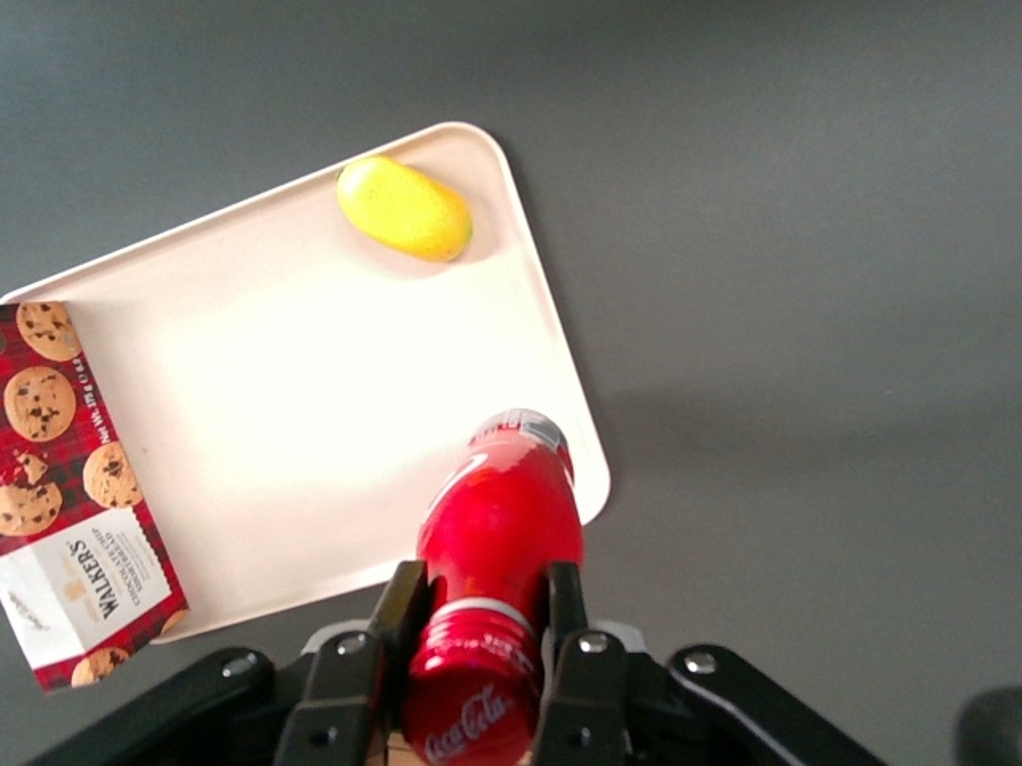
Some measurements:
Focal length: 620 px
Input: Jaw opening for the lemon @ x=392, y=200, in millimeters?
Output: I'd say 45 millimeters.
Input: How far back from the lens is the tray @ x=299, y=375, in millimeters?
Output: Around 410 millimeters.
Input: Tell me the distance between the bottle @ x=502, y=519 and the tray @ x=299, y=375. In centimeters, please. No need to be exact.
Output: About 29 centimeters, straight-line.
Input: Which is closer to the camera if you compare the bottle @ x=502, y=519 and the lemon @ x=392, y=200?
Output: The bottle.
